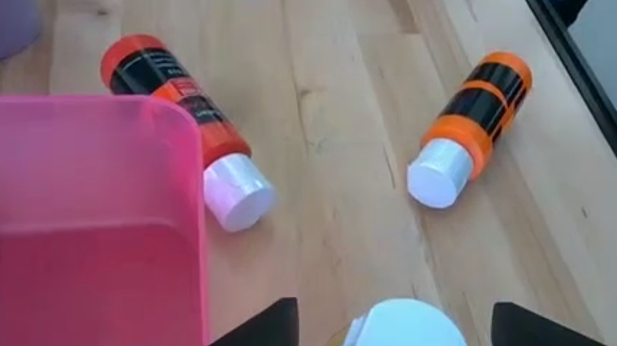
> Suppose two copies of the pink tray near (49, 206) slid sideways at the same speed in opposite directions. Which way, left or right, is the one that exits the photo first going? Answer in JSON.
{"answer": "left"}
> To centre the pink tray near (49, 206), which direction would be counterproductive to pan, left or right? Answer in JSON.
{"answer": "right"}
